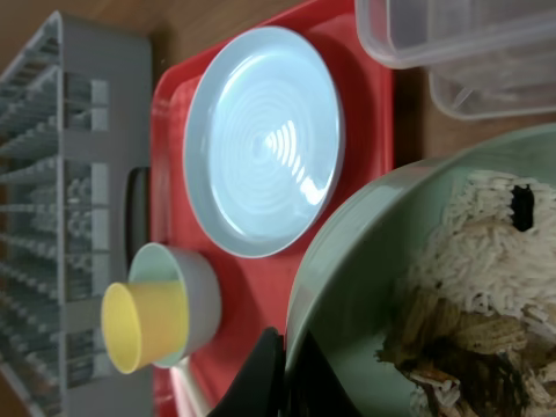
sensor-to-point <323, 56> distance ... 10.9 in
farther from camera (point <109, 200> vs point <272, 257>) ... Point <109, 200>
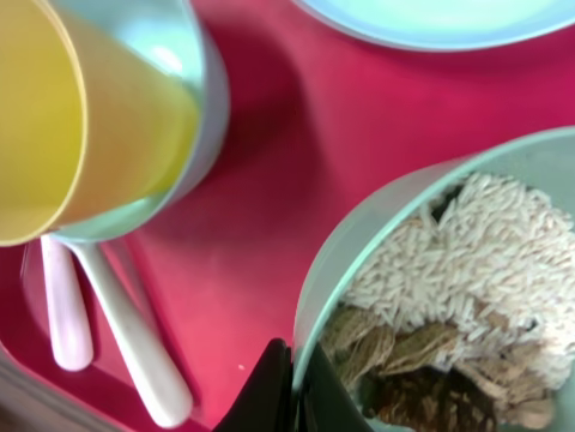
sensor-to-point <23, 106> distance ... 5.7 in
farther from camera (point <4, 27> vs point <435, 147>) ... Point <435, 147>
